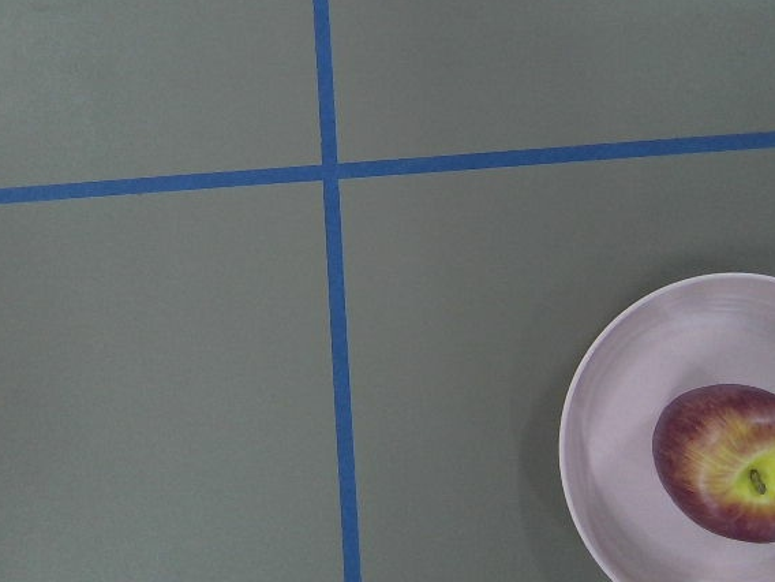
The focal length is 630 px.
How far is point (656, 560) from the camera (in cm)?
36.6
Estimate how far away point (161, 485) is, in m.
0.393
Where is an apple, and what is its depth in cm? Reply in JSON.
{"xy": [740, 458], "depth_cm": 30.6}
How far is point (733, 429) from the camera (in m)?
0.307
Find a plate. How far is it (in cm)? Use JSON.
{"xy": [740, 328], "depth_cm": 37.5}
